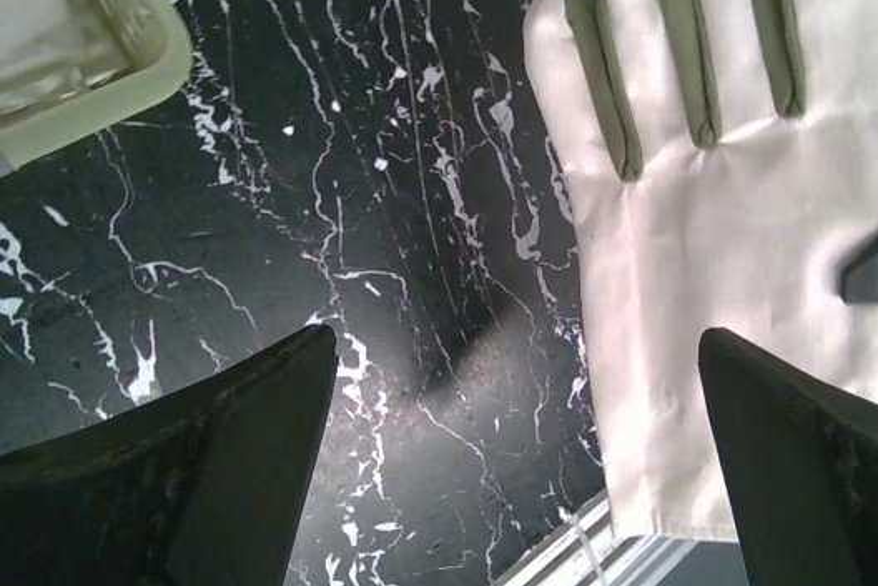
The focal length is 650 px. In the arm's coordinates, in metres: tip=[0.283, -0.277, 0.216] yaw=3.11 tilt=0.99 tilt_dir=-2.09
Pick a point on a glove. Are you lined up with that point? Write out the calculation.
Glove: at (729, 107)
Spot straight below the gripper: (278, 284)
Offset right in the image ≈ 0.122 m
Offset up in the image ≈ 0.073 m
Image right, in the arm's axes = (cos(yaw), sin(yaw)) = (cos(3.11), sin(3.11)) = (-1.000, 0.032)
Image up, in the arm's axes = (-sin(yaw), cos(yaw)) = (-0.032, -1.000)
Move = offset right × image right + offset up × image up = 0.122 × (-1.000, 0.032) + 0.073 × (-0.032, -1.000) = (-0.124, -0.069) m
Target = tip + move = (0.283, -0.277) + (-0.124, -0.069) = (0.159, -0.346) m
Length of the move = √((-0.124)² + (-0.069)²) = 0.142 m
Lined up (within 0.02 m)? 0.142 ≥ 0.02, so no
